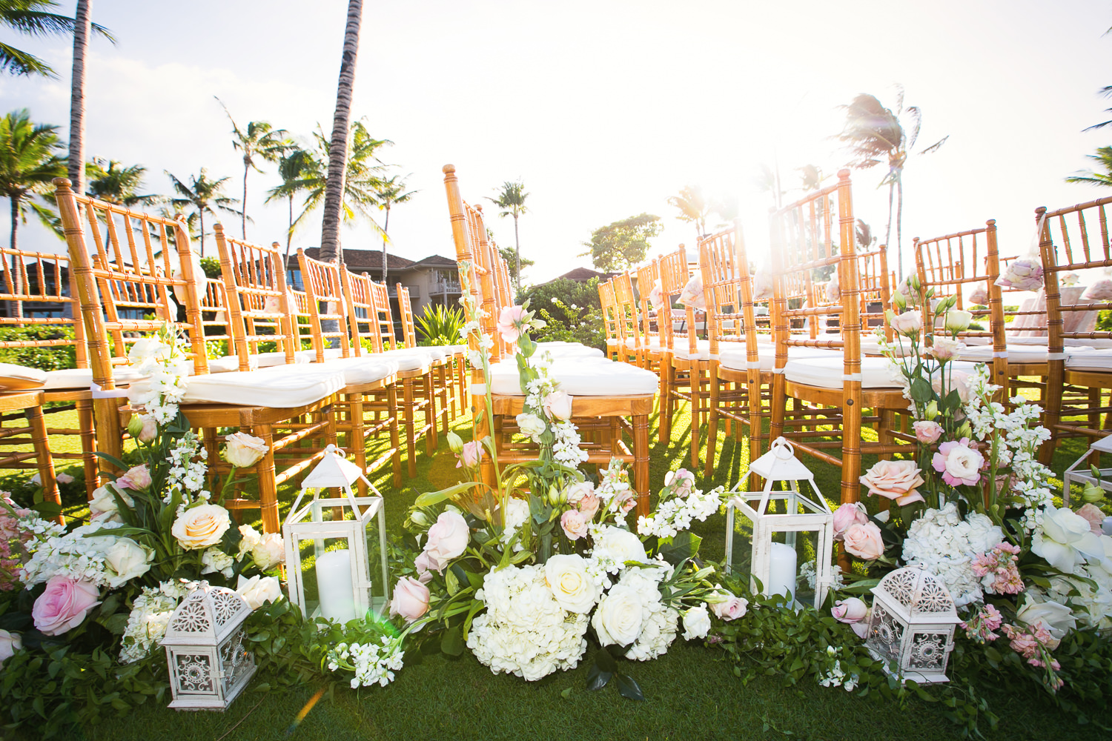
Operator: What's the distance to the white seat cushion @ <582, 378> from the camera position (mm)?
Robot: ~1273mm.
Operator: How long do you think the white seat cushion @ <582, 378> is (mm)?
Robot: ~385mm.
Operator: Measure longest side of the white pillar candle @ <335, 585>. Give it in mm.
Robot: ~132mm.
Operator: What's the actual width across the white pillar candle @ <335, 585> (mm)?
Robot: ~63mm.
Operator: Range to the white pillar candle @ <335, 585> (mm)?
Robot: ~1045mm.
